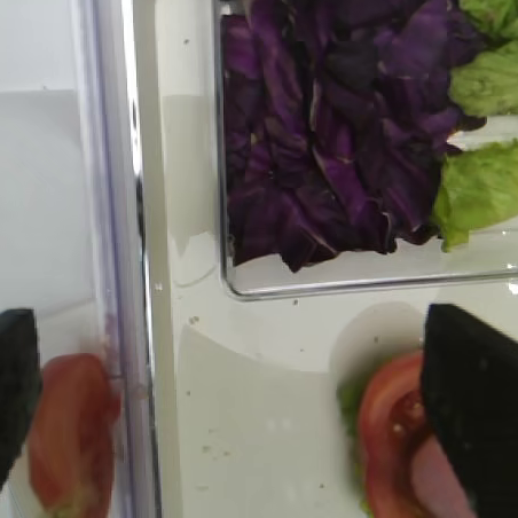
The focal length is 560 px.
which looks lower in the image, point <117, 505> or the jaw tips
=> Point <117, 505>.
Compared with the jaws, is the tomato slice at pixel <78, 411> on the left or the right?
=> Left.
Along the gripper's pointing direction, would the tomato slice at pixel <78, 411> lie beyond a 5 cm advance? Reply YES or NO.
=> YES.
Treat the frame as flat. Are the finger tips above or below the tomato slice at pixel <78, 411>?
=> Above.
